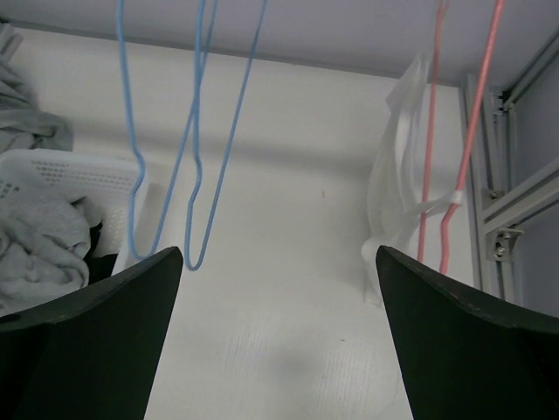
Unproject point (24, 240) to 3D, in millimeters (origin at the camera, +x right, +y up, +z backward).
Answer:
(-367, -37, -483)

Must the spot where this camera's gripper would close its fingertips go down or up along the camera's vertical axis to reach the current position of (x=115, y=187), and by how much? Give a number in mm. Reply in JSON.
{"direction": "up", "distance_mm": 62}

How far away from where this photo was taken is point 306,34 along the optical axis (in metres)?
0.674

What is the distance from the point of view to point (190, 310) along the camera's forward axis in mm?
538

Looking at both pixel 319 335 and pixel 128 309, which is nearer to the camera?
pixel 128 309

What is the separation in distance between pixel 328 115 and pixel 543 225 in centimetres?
39.8

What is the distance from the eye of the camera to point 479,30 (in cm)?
59.5

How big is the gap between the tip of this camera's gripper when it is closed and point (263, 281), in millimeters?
413

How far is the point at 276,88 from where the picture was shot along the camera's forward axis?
2.289 feet

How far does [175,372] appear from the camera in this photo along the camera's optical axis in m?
0.505

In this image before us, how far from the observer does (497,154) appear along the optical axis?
64.0 centimetres

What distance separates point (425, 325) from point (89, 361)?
0.091 meters

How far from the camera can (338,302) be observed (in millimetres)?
534

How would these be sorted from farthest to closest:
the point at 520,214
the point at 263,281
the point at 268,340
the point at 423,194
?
the point at 423,194
the point at 263,281
the point at 268,340
the point at 520,214

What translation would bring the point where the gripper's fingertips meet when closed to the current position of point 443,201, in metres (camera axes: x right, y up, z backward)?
(0.108, 0.026, -0.073)

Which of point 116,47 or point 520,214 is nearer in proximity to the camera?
point 520,214

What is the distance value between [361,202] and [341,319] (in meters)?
0.202

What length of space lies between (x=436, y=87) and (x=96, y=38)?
29.83 inches

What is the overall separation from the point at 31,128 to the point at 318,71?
565 mm

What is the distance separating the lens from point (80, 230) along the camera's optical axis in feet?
1.646

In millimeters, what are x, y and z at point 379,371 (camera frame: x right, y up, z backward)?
(145, -229, -495)

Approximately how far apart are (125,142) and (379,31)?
1.740 feet

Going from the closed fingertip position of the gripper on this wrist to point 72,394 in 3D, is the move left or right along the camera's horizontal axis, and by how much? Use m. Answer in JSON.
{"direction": "left", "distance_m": 0.045}

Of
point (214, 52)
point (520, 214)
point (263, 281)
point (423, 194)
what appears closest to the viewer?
point (520, 214)

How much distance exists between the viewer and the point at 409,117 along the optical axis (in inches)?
14.84

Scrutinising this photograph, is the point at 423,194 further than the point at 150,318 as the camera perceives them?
Yes

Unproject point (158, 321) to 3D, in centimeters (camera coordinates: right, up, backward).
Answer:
(-4.4, -3.9, -12.3)
